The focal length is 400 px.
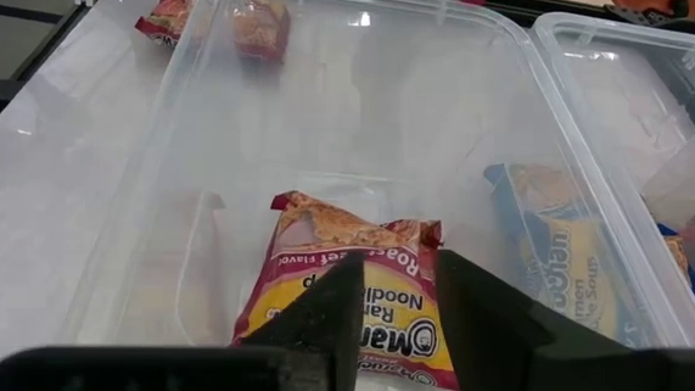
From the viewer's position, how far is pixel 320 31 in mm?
243

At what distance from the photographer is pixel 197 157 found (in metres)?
0.188

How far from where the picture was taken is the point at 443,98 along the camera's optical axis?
279 millimetres

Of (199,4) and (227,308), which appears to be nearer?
(199,4)

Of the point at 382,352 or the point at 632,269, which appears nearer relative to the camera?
the point at 632,269

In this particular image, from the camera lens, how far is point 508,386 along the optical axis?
64 millimetres

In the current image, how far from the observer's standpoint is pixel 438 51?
254mm

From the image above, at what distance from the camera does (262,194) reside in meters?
0.312

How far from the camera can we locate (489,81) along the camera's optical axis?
256mm

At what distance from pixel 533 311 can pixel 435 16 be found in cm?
21.5

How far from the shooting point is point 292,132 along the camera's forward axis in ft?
0.991

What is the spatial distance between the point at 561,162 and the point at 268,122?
197 millimetres

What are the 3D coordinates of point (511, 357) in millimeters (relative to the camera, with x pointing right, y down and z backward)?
(26, 26, -62)

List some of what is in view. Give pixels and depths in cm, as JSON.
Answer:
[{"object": "red packet", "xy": [394, 291], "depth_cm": 22.4}]

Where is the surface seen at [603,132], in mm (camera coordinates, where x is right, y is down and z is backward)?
(120, -30, -180)

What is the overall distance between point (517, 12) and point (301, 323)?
594mm

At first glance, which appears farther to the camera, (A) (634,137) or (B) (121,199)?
(A) (634,137)

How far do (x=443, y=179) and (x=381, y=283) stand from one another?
149mm
